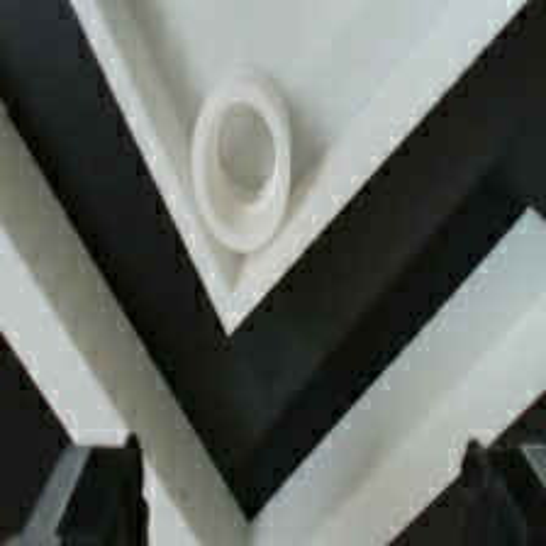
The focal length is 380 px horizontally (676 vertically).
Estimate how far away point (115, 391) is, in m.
0.153
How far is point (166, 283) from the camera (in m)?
0.168
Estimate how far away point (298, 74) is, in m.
0.146
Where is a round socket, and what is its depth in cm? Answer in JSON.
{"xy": [244, 166], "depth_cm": 15.5}
